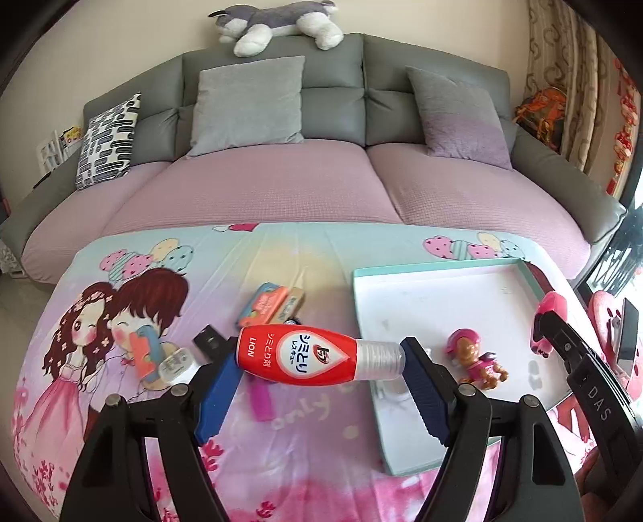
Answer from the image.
Along the viewing direction, how far away is the tray at column 438, row 273?
(A) 18.8 cm (B) 31.1 cm
B
Tell me how far into the scene the cloth at column 281, row 257 sits, measured from the camera.
(A) 35.2 cm (B) 18.9 cm
A
From where the camera is, is the bottle at column 312, row 355 the more distant one compared to the toy pup at column 478, row 357?
(A) Yes (B) No
B
